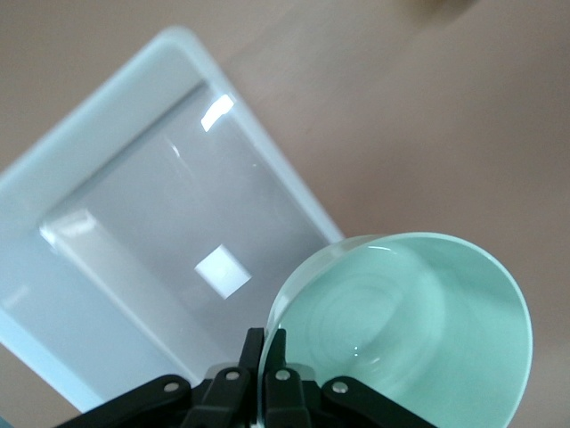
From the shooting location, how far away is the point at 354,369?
206 mm

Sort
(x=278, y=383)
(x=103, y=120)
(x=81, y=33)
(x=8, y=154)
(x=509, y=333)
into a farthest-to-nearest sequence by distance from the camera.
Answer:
1. (x=8, y=154)
2. (x=81, y=33)
3. (x=103, y=120)
4. (x=509, y=333)
5. (x=278, y=383)

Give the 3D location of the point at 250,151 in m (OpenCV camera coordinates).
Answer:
(-0.034, -0.061, 0.316)

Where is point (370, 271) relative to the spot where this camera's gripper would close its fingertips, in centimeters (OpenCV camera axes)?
(5.8, -3.2, 3.2)

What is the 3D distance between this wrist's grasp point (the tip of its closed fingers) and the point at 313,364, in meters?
0.050

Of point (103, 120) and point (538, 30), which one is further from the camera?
point (538, 30)

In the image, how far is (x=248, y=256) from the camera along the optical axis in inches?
13.55

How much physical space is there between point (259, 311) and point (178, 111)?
21.1cm

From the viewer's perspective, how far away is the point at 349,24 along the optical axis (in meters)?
0.296

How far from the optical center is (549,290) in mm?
365

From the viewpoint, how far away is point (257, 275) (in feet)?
1.146

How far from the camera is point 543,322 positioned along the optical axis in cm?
37.6

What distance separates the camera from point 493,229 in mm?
346

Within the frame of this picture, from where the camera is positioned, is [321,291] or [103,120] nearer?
[321,291]

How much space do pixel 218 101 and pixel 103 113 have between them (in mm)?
107

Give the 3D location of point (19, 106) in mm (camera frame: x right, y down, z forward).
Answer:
(-242, -100, 308)

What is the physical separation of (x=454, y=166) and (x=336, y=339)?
0.714ft

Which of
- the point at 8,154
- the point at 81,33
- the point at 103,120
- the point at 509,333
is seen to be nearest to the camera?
the point at 509,333

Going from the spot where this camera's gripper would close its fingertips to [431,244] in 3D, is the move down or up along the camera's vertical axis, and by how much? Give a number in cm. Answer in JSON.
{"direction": "up", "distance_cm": 4.9}

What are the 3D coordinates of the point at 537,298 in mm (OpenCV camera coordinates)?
(268, 86, 367)

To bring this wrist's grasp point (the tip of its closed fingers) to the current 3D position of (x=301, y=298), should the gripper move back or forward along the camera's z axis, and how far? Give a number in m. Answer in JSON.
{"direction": "forward", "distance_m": 0.025}

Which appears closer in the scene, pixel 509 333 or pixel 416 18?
pixel 509 333

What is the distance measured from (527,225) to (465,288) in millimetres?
220

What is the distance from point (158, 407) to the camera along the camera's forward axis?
0.330 feet

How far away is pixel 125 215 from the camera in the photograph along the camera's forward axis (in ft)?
1.084

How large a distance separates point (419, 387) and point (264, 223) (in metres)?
0.193
